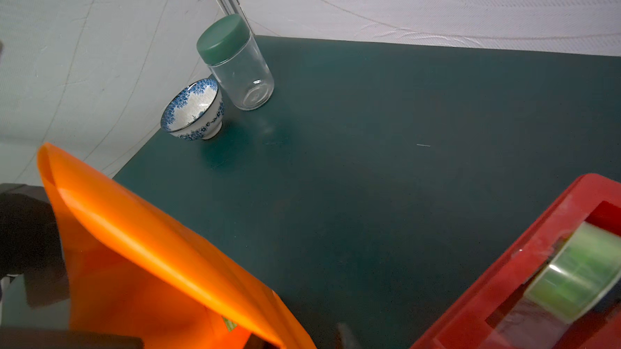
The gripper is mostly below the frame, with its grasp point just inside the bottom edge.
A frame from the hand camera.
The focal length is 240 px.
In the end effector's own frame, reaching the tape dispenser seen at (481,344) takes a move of 10 centimeters to the right, 3 centimeters down and 2 centimeters forward.
